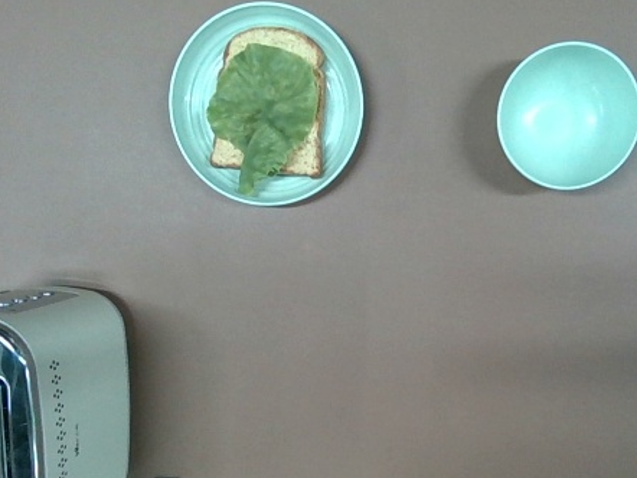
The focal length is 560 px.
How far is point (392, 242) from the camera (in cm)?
60.4
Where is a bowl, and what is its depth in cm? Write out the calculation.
Position in the image: (571, 105)
Endpoints: (569, 42), (569, 189)
Size in the image = 189 - 42 = 147 px
Actual size ≈ 13.7 cm
Depth = focal length · actual size / size in the image = 560 · 13.7 / 147 = 52.2 cm
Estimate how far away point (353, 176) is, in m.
0.594
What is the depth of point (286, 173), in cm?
57.6
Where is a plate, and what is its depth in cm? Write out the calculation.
Position in the image: (193, 84)
Endpoints: (265, 2), (265, 205)
Size in the image = 205 - 2 = 203 px
Actual size ≈ 20.1 cm
Depth = focal length · actual size / size in the image = 560 · 20.1 / 203 = 55.4 cm
